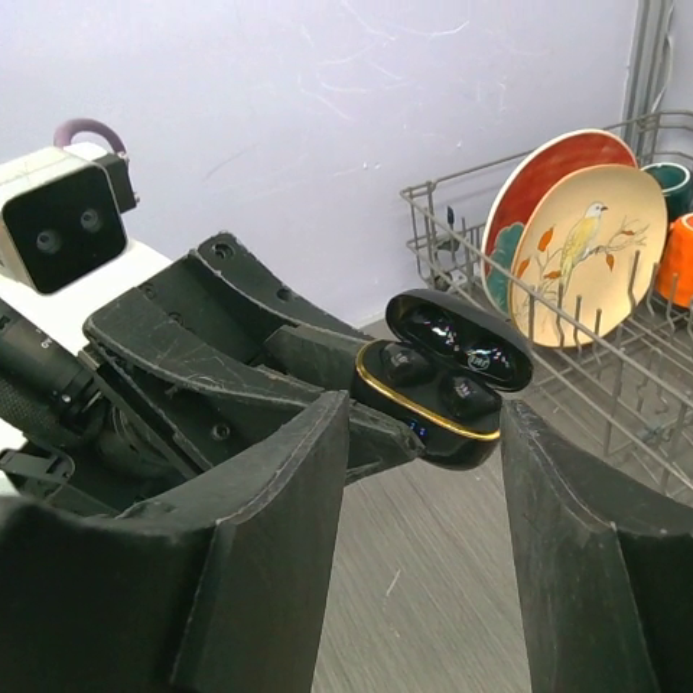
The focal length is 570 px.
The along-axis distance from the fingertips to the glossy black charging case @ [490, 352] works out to 1.3 in.
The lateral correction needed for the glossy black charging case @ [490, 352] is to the right.
